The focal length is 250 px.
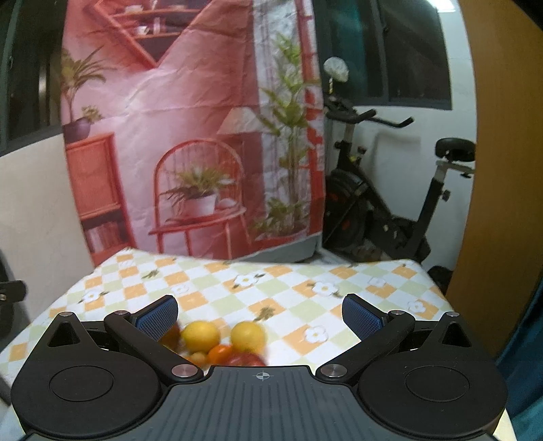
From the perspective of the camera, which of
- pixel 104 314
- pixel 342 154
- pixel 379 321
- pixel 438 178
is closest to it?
pixel 379 321

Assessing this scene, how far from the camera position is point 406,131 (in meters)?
1.201

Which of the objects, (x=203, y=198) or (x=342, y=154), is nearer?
(x=203, y=198)

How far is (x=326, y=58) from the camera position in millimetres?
1567

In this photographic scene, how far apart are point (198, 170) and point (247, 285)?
0.650 m

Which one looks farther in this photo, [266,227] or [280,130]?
[266,227]

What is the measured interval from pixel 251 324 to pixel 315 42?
142.8 cm

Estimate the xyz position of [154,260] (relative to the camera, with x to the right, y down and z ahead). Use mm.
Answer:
(-310, 70, 705)

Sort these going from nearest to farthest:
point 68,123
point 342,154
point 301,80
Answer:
point 68,123 < point 301,80 < point 342,154

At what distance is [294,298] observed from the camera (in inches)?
20.44

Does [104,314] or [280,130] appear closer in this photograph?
[104,314]

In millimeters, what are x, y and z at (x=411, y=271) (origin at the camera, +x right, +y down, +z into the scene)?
(388, 89, 560)

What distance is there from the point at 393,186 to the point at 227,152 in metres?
1.027

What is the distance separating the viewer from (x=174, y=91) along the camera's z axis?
0.859 metres

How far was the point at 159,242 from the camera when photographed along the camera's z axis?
3.447 feet

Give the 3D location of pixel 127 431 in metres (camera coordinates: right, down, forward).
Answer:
(-0.026, 0.039, 0.034)

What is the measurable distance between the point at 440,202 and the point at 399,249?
39.4cm

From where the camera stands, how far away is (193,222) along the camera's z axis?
110.3 centimetres

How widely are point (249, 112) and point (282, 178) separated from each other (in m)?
0.380

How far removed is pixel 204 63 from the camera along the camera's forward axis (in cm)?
87.2

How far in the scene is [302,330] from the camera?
428 millimetres

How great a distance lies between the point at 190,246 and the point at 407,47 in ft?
5.710

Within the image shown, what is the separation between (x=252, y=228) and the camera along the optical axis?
1276mm
